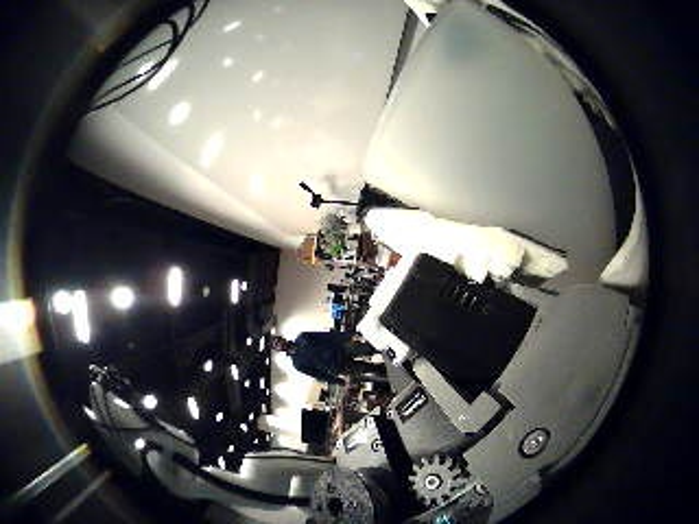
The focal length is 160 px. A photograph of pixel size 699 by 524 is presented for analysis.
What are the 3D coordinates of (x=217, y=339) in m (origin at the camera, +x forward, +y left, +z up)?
(3.335, 3.430, -2.131)

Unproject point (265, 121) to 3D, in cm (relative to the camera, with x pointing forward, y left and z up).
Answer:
(56.3, 37.7, 61.2)

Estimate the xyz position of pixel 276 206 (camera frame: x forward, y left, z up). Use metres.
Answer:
(1.672, 0.787, 0.552)

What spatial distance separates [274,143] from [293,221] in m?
1.509

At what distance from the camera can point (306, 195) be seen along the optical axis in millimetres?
1322

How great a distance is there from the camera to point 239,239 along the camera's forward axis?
14.835 ft

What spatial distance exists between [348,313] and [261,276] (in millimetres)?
3357

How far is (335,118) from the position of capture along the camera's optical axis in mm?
551

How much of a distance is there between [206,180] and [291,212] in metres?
0.968

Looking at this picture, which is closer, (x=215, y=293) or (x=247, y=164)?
(x=247, y=164)

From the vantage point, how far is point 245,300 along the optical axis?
15.275ft

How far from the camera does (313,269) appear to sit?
6.234m

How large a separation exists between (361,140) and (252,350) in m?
6.305

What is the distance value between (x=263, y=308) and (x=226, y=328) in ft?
6.007

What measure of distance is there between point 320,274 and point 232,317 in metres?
3.307

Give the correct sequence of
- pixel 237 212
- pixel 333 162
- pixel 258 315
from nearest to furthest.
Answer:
pixel 333 162
pixel 237 212
pixel 258 315

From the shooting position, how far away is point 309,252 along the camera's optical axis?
8.158 feet

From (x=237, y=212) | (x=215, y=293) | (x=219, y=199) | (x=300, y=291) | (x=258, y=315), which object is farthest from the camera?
(x=300, y=291)

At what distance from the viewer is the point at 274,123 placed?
580 mm

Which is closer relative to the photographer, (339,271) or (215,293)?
(215,293)

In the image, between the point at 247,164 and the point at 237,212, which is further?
the point at 237,212

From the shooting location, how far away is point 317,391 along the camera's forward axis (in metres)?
4.895

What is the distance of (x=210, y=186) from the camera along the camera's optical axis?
126.6 centimetres
